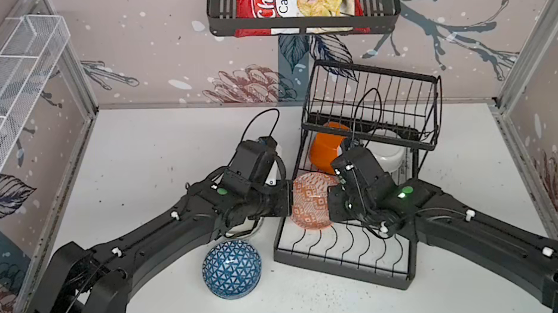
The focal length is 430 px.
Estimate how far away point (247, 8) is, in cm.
89.9
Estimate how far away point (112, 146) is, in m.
1.161
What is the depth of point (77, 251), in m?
0.472
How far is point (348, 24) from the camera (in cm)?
90.3
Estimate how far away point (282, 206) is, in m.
0.773
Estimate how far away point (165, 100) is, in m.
1.261
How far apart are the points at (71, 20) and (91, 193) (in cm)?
42.9
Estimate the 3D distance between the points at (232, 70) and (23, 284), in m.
0.714
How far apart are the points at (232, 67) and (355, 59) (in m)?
0.336
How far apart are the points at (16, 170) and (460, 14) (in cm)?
110.1
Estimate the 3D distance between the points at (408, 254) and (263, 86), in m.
0.599
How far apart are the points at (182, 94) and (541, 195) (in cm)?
98.8
